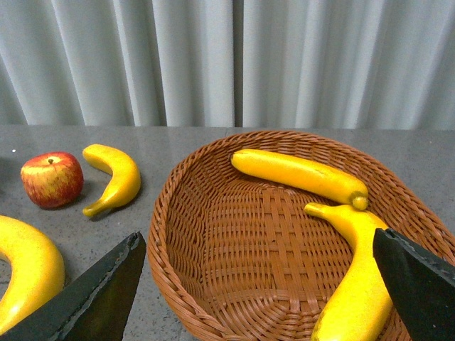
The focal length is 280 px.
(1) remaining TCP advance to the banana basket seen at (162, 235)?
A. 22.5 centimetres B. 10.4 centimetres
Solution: B
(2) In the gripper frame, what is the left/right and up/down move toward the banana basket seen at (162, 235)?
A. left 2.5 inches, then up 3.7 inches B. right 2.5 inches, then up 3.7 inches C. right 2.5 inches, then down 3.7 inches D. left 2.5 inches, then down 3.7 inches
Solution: D
